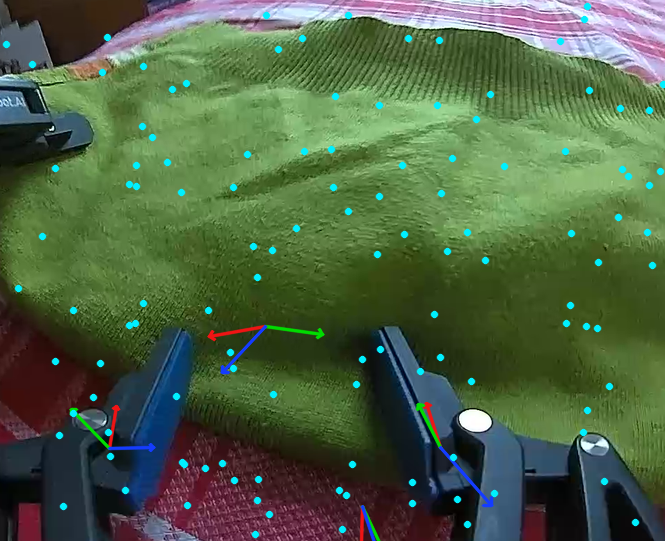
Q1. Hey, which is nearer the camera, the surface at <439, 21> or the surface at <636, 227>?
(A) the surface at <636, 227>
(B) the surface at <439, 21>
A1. A

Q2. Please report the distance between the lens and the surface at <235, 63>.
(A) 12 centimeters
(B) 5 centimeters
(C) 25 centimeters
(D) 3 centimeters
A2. C

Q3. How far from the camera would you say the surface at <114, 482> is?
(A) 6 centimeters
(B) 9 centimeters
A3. A

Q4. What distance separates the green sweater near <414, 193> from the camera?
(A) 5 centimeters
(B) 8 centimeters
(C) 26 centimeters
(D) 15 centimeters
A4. D

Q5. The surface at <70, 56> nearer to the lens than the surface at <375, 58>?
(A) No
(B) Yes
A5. A

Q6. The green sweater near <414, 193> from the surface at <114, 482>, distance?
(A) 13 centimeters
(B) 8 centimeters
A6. A

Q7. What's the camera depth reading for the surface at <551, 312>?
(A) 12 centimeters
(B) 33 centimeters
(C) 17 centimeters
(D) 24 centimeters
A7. A

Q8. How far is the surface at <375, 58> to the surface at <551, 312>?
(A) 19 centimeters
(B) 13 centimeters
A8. A

